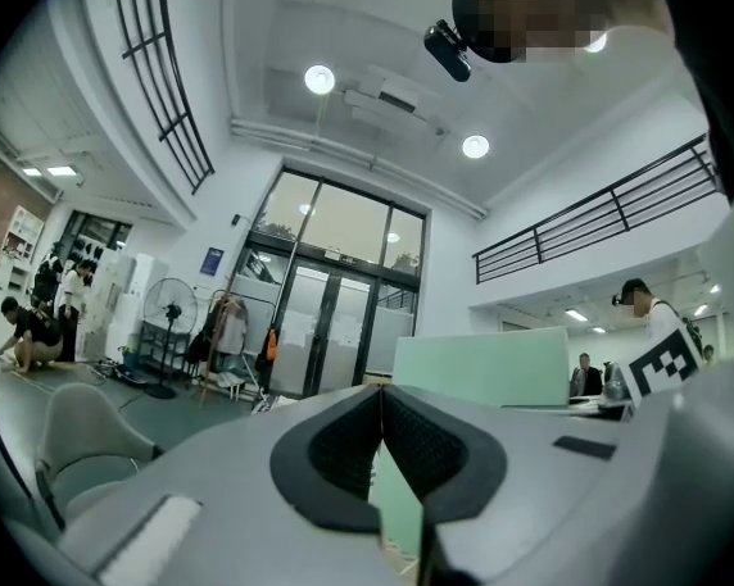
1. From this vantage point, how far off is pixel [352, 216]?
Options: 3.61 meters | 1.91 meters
3.61 meters
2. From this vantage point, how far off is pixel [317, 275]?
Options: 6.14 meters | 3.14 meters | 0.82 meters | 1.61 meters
3.14 meters
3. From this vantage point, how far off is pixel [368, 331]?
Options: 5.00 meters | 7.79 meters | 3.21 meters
3.21 meters
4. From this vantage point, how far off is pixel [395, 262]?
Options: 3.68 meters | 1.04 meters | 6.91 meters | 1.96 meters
3.68 meters
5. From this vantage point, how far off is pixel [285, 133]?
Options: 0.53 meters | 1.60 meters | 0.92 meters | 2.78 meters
2.78 meters
